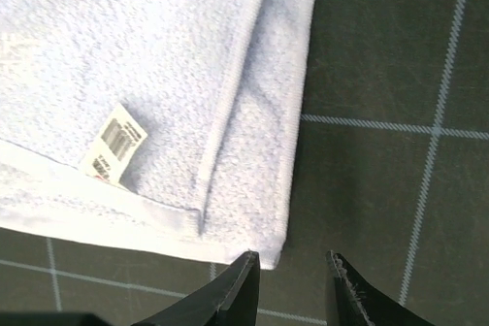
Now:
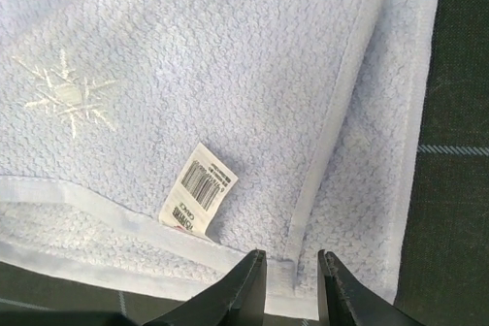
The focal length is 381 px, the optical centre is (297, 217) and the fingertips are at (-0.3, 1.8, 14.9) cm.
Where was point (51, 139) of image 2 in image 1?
out of view
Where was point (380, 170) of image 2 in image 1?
[270, 134]
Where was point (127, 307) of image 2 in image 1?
[55, 254]
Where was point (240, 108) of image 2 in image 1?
[153, 73]
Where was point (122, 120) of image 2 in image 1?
[40, 79]
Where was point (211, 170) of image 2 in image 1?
[126, 127]
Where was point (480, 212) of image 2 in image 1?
[350, 172]
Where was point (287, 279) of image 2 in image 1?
[193, 225]
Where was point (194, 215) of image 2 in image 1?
[110, 166]
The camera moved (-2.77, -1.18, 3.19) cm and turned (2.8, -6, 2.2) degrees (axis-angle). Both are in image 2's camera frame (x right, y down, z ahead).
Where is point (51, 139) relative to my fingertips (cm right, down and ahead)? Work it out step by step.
Same point in image 1: out of view, so can't triangulate
Depth ≈ 18.7 cm
Right of the camera = (x - centre x) × depth / focal length = (51 - 297) × 18.7 / 381 = -12.1 cm
Down from the camera = (y - centre y) × depth / focal length = (139 - 217) × 18.7 / 381 = -3.8 cm
From the fingertips = (right, down, depth) - fingertips = (-12.1, -3.8, 18.7) - (-0.3, 1.8, 14.9) = (-11.8, -5.6, 3.8) cm
Between the fingers? no
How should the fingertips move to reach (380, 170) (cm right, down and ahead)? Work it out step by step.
Same point in image 1: (270, 134)
Lens distortion: small
With the camera's turn undone = (270, 134) rotated by (-2.8, 6, -2.2) degrees = (307, 154)
Disparity in x = 307 - 380 = -73 px
Pixels from centre = 307 - 297 = 10 px
Depth = (focal length × move right - pixels from centre × move ahead) / disparity = (381 × (-2.77) - 10 × 3.19) / (-73) = (-1055.37 - 31.9) / (-73) = -1087.27 / (-73) = 14.9 cm
Right of the camera = (x - centre x) × depth / focal length = (380 - 297) × 14.9 / 381 = 3.2 cm
Down from the camera = (y - centre y) × depth / focal length = (170 - 217) × 14.9 / 381 = -1.8 cm
From the fingertips = (right, down, depth) - fingertips = (3.2, -1.8, 14.9) - (-0.3, 1.8, 14.9) = (3.5, -3.6, 0.0) cm
Between the fingers? no
